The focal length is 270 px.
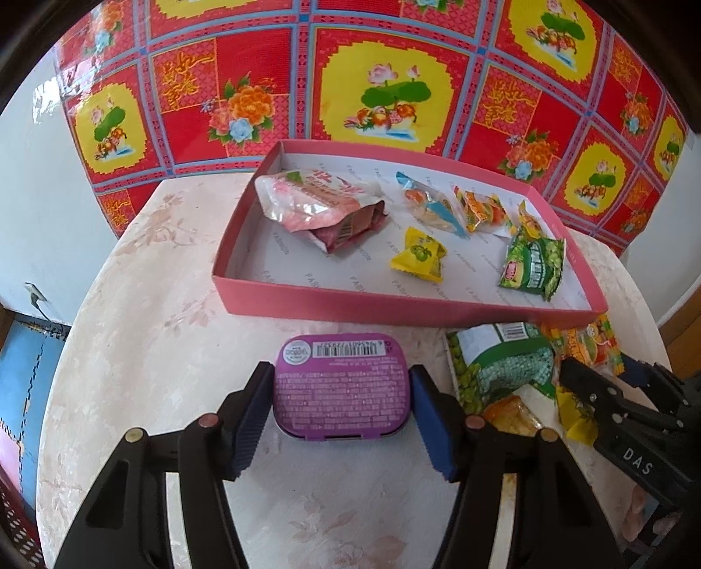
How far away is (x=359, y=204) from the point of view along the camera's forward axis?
0.478 feet

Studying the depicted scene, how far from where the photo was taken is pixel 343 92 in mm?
178

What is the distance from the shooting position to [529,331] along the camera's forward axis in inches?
4.36

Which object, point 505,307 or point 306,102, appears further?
point 306,102

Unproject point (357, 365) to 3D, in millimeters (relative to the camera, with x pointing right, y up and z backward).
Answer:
(8, -28, -111)

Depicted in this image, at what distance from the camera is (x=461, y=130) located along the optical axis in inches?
7.85

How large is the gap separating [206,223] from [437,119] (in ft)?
0.728

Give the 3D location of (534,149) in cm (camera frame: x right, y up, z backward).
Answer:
(21.0, 16.0, -19.7)

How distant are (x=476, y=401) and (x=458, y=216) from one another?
0.552 feet

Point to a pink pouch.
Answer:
(320, 204)

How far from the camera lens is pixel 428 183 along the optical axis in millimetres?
244

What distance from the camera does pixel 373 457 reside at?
107mm

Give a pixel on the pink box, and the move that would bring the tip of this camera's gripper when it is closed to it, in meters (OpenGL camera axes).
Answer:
[394,309], offset (0.028, 0.030, 0.001)

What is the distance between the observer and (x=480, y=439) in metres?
0.064

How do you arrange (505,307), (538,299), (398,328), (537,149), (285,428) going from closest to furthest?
(285,428) < (505,307) < (398,328) < (538,299) < (537,149)

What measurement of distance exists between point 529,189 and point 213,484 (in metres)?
0.351

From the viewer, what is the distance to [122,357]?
11.7cm

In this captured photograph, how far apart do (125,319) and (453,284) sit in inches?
8.59

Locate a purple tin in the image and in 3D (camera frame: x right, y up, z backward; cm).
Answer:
[343, 385], at (0.2, -3.6, -10.5)

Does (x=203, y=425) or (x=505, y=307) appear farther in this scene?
(x=505, y=307)
